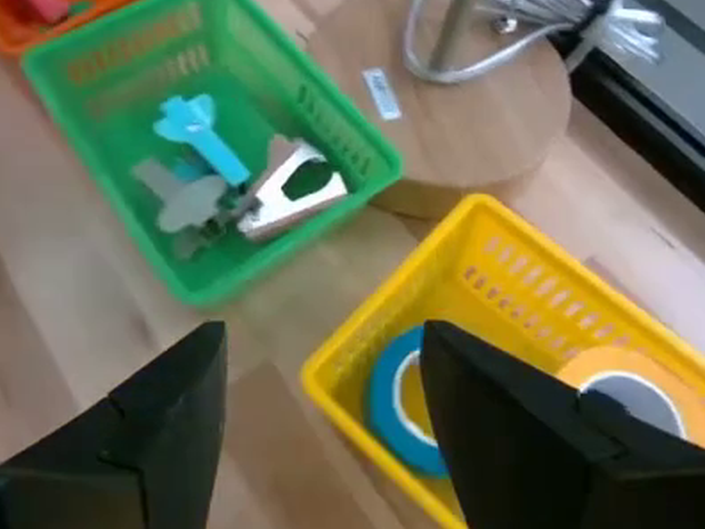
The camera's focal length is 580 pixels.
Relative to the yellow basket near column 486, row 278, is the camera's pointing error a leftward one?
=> yes
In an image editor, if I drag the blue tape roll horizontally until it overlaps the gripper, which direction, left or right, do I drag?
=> left
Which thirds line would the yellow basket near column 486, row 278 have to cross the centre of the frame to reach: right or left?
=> left
